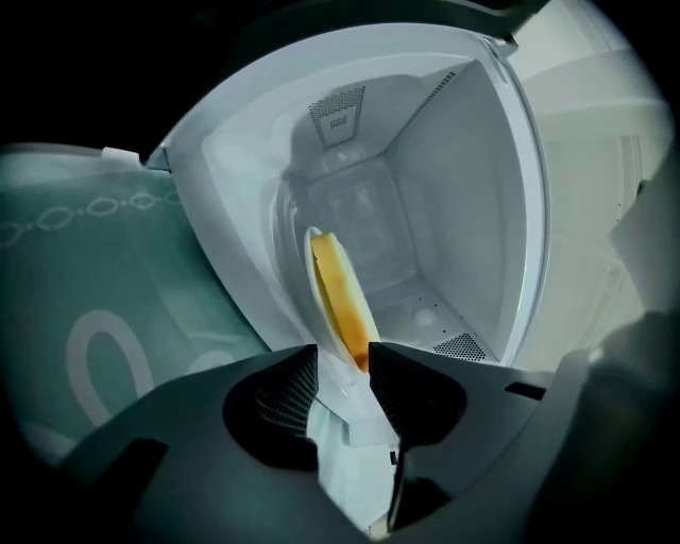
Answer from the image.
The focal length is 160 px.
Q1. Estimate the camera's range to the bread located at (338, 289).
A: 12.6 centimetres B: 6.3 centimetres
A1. A: 12.6 centimetres

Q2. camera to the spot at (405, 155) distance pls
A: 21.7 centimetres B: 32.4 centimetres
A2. A: 21.7 centimetres

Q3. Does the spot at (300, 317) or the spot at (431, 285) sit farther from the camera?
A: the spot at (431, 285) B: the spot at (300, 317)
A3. A: the spot at (431, 285)

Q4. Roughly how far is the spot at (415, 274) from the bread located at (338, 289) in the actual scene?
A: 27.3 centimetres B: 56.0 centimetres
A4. A: 27.3 centimetres

